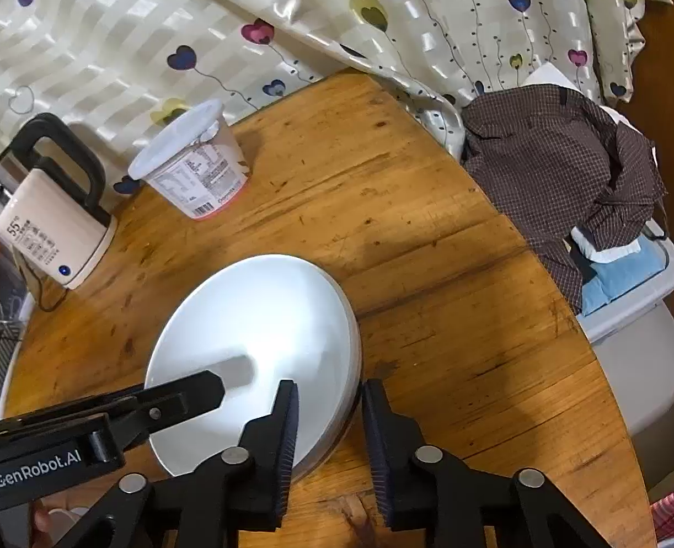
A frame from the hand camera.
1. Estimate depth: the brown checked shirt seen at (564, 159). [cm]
39.6
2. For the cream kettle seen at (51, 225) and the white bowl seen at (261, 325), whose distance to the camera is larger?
cream kettle
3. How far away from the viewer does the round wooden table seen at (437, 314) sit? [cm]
17.6
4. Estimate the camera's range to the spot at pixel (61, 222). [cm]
35.9
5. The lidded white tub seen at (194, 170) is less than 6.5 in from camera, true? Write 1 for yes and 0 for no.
0
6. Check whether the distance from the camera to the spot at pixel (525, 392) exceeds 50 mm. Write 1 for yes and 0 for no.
1
